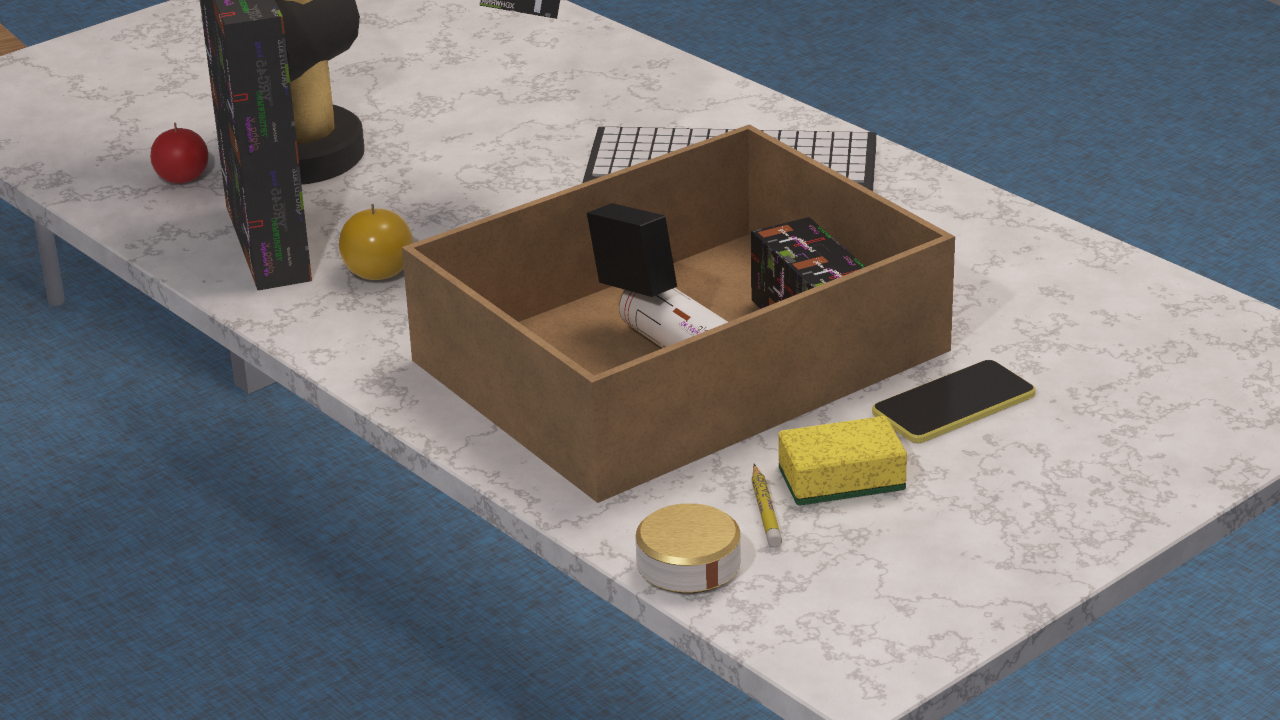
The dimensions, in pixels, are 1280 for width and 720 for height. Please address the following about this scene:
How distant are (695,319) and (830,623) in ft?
1.320

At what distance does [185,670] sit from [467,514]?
1.653ft

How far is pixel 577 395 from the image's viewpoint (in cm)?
210.3

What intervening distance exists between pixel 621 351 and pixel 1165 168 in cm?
245.3

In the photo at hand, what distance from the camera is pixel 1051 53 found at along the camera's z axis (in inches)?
197.43

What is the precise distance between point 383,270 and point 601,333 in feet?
0.772

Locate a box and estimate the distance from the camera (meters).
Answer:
[632,249], 2.295 meters

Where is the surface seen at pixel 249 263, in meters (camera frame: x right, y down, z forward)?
(-0.387, -0.096, 2.497)

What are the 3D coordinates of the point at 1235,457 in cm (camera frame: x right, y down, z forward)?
(51.2, 8.4, 216.7)

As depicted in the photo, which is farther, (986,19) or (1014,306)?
(986,19)

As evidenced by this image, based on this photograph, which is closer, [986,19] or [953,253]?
[953,253]

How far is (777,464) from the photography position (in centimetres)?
217.9

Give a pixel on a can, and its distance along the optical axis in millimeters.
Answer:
(688, 548), 2016 millimeters

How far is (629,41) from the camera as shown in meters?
2.956

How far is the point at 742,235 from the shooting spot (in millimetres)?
2528

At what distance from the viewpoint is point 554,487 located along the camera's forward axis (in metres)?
2.159

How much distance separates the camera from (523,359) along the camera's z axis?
216.2 centimetres

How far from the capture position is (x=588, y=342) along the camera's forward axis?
92.92 inches

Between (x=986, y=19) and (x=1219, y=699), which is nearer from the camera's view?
(x=1219, y=699)
